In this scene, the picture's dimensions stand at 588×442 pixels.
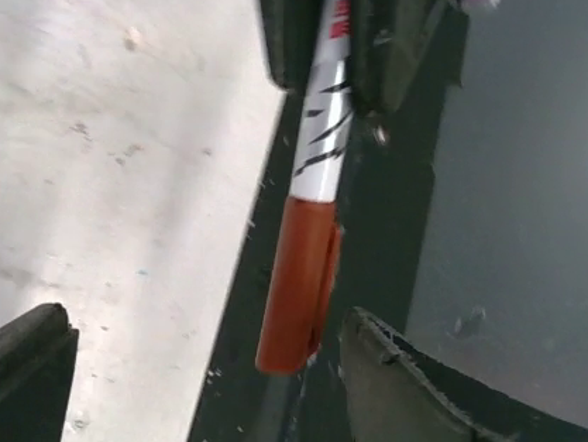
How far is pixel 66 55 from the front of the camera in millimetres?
297

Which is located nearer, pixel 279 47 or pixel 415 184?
pixel 279 47

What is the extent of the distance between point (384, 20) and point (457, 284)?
13.87 inches

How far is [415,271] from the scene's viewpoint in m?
0.421

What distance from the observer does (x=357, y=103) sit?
0.421 ft

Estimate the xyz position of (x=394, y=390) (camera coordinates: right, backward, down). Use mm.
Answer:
(17, -107, 29)

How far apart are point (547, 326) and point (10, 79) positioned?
430 millimetres

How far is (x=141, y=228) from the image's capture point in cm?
31.0

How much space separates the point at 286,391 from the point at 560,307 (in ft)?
0.909

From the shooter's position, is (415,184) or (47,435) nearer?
(47,435)

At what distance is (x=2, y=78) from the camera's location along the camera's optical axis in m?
0.277

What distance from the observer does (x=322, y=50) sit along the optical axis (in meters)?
0.126

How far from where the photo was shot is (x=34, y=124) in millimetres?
283

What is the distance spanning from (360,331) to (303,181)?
0.035 m

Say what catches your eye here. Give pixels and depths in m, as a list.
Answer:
- cap [298, 281]: 0.136 m

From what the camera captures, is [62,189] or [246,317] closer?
[62,189]

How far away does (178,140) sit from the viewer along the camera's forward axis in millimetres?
329

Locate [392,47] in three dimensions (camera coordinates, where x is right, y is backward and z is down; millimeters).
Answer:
(18, -119, -32)
